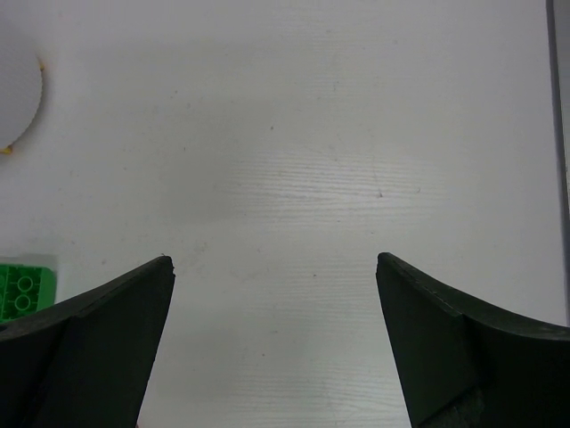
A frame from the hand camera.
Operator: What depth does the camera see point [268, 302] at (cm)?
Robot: Point [268, 302] sits about 32.7 cm away.
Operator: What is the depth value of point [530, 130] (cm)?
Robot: 35.1 cm.
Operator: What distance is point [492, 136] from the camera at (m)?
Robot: The camera is 0.349 m from point [492, 136].
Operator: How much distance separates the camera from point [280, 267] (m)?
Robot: I'd estimate 0.330 m.
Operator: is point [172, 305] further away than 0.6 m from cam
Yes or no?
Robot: no
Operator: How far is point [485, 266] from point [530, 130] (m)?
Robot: Roughly 0.145 m in a straight line.
